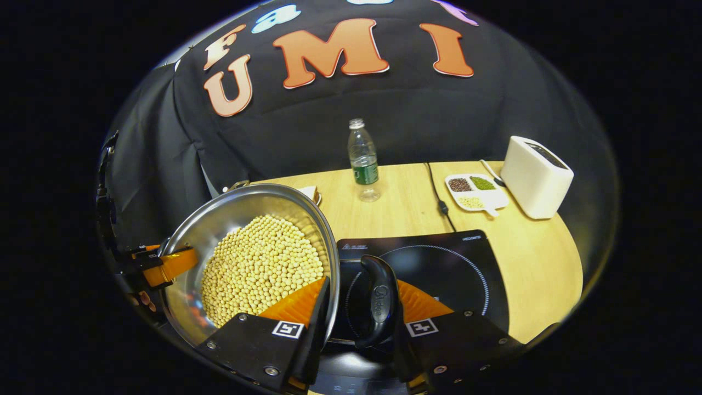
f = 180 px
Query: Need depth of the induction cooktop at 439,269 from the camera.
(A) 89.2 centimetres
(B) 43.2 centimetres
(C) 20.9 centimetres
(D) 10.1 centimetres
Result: C
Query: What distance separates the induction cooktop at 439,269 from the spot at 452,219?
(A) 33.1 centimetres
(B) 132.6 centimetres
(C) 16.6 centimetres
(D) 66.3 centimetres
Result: C
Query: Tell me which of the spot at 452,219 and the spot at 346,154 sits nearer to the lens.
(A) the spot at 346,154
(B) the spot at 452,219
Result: B
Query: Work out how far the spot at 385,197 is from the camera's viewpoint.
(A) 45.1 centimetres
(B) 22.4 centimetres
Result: A
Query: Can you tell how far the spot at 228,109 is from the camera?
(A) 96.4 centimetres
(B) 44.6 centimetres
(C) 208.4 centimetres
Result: B
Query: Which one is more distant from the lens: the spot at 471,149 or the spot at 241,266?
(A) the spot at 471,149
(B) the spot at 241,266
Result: A
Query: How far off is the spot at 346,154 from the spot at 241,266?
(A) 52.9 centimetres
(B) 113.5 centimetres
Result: A
